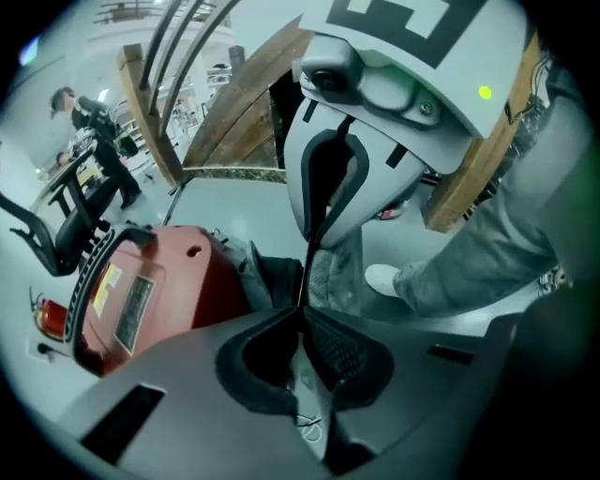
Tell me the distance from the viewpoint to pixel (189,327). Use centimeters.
7 centimeters
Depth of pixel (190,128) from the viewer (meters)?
2.85 meters
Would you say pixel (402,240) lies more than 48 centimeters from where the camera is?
yes
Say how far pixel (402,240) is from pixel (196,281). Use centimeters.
80 centimeters
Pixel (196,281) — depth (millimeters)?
92 millimeters
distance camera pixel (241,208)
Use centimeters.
81 centimeters
